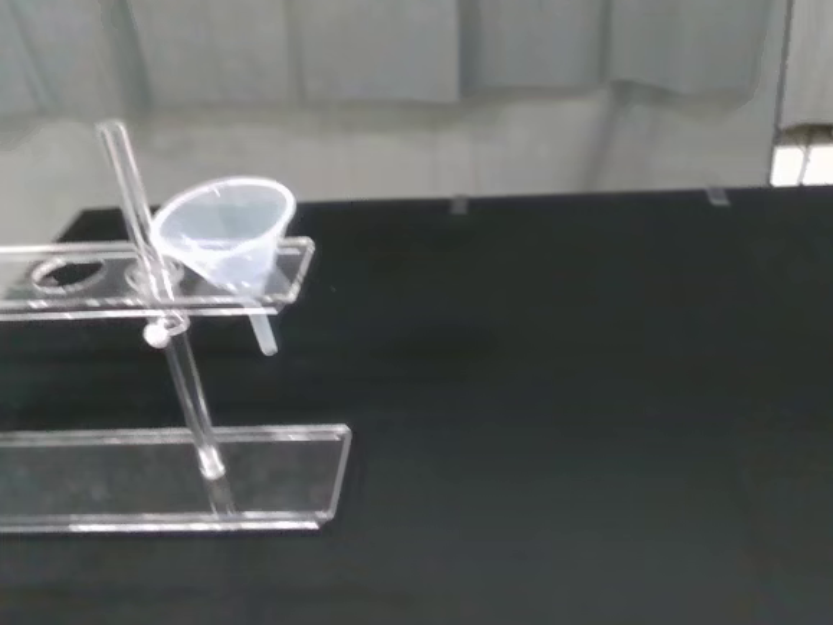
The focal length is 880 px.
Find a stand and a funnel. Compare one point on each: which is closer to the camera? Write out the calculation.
Stand: at (174, 458), depth ≈ 69.5 cm
Funnel: at (223, 234), depth ≈ 57.1 cm
Comparison: 57.1 < 69.5
Answer: funnel
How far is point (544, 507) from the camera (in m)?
0.63
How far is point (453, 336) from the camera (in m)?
0.81
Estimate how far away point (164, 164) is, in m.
1.47
